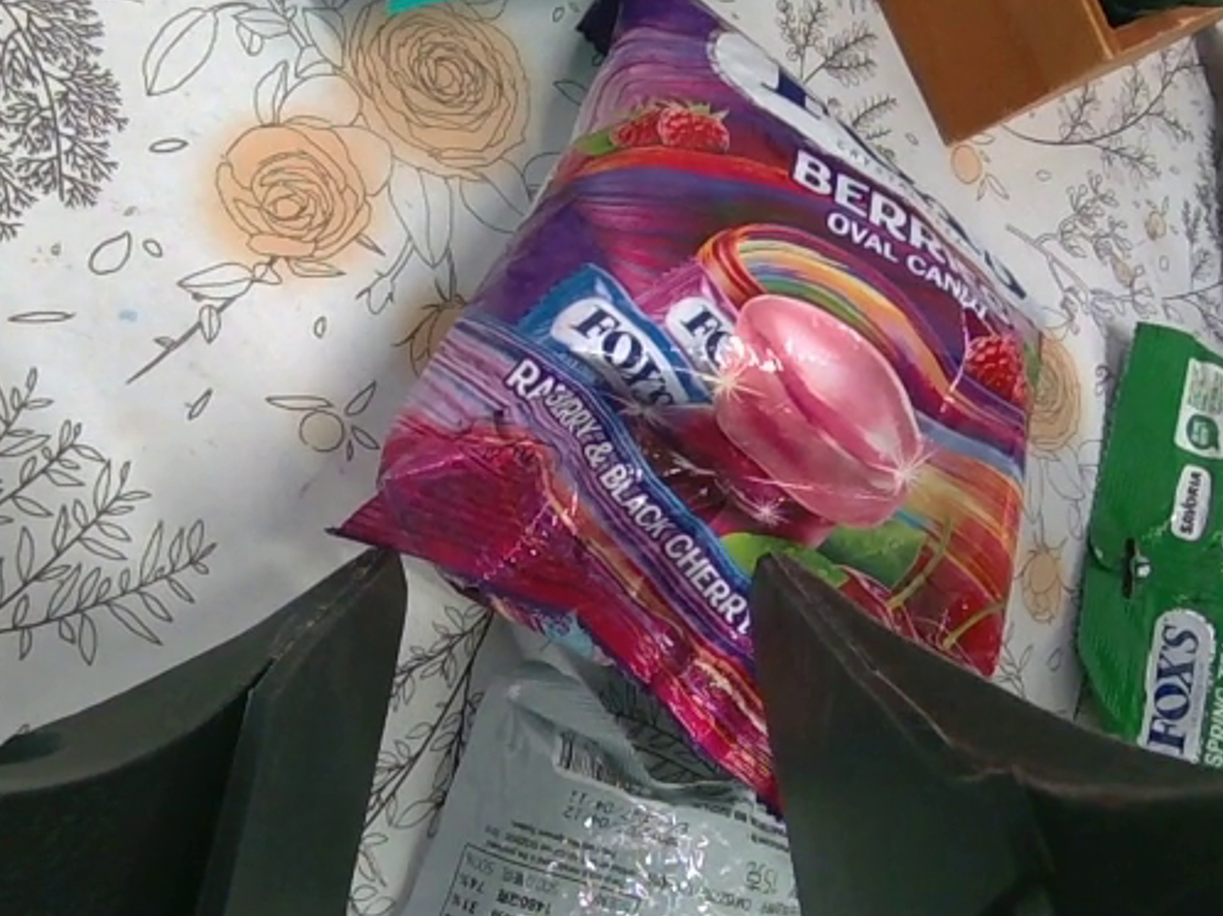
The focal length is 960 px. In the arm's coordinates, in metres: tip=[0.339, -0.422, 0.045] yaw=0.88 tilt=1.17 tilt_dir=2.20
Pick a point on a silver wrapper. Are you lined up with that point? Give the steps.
Silver wrapper: at (593, 885)
Where the gripper would land if lowered vertically: (572, 572)
Error right in the picture ≈ 0.014 m
Error up in the picture ≈ -0.050 m
Picture right, in the arm's axes = (cos(yaw), sin(yaw)) = (cos(0.88), sin(0.88)) = (0.637, 0.771)
Picture up, in the arm's axes = (-sin(yaw), cos(yaw)) = (-0.771, 0.637)
Move = error right × picture right + error up × picture up = 0.014 × (0.637, 0.771) + (-0.050) × (-0.771, 0.637) = (0.047, -0.021) m
Target = tip + move = (0.339, -0.422) + (0.047, -0.021) = (0.386, -0.443) m
Distance to move = √(0.047² + (-0.021)²) = 0.051 m
Lined up (within 0.02 m)? 0.051 ≥ 0.02, so no
